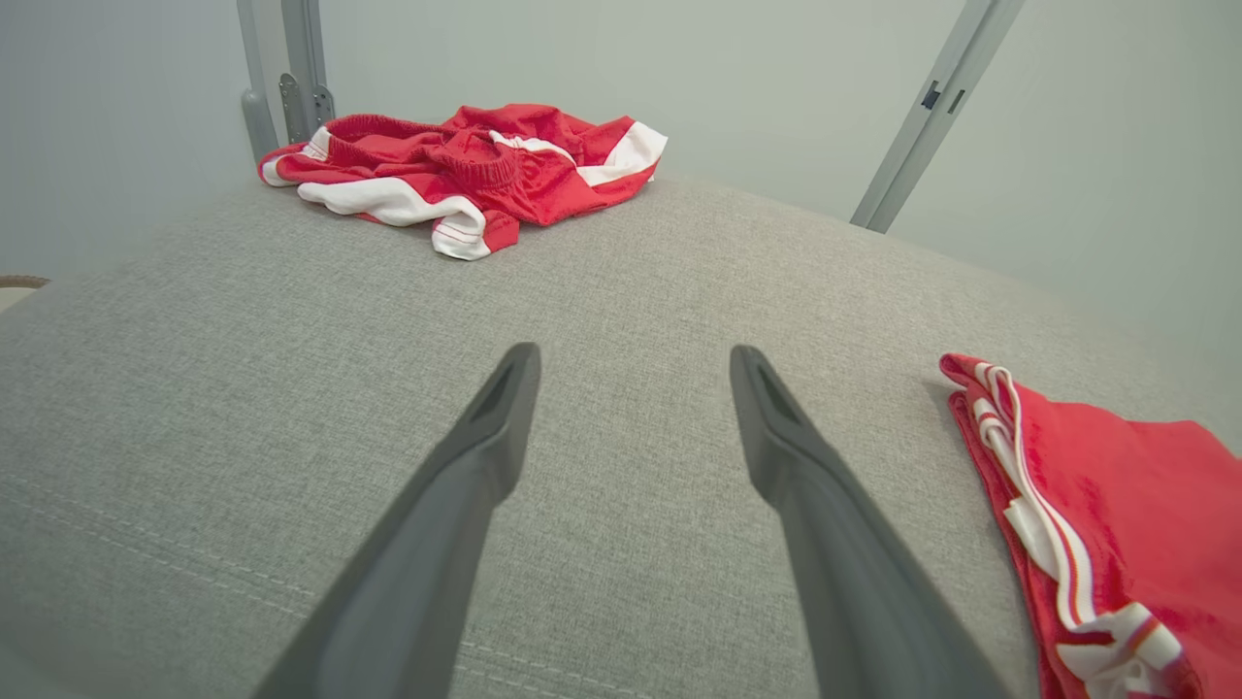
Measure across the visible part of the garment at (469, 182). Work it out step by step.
Physical size ≈ 26.1 cm
Endpoints: (298, 190), (652, 175)
Size in pixels = √((652 - 298)² + (190 - 175)²) = 354 px
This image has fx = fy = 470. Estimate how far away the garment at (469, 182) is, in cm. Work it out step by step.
Distance = focal length × physical size / size in pixels = 470 × 26.1 / 354 = 34.7 cm
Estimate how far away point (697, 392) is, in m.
0.249
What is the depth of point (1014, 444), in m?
0.232
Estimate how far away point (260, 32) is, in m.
0.696
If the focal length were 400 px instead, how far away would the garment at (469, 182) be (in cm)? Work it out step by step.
Distance = focal length × physical size / size in pixels = 400 × 26.1 / 354 = 29.5 cm
